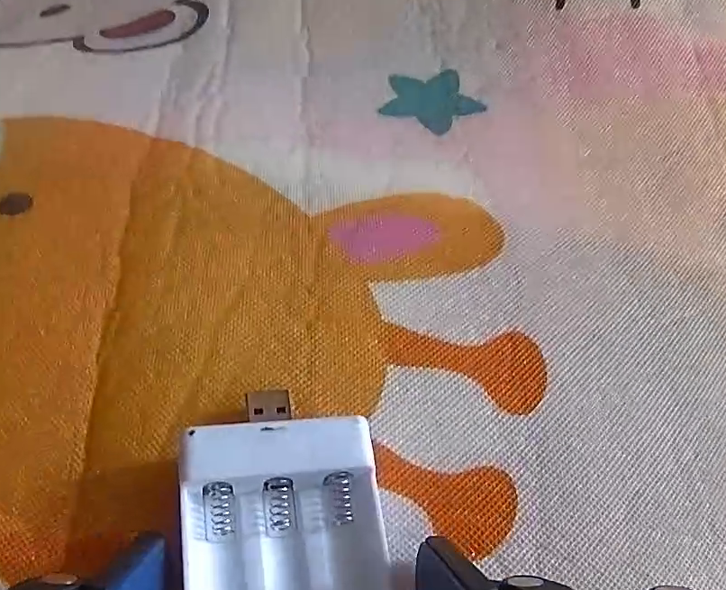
Question: I'd like to know the distance between the white battery charger at (291,575) and the cartoon play mat at (67,321).
Options: 1.1 centimeters | 10.8 centimeters | 2.4 centimeters | 5.1 centimeters
Answer: 10.8 centimeters

Question: The cartoon play mat at (67,321) or the white battery charger at (291,575): which one is nearer the camera?
Options: the cartoon play mat | the white battery charger
Answer: the white battery charger

Question: In this picture, how far from the camera is point (553,336)?
Options: 21.4 centimeters | 43.4 centimeters
Answer: 21.4 centimeters

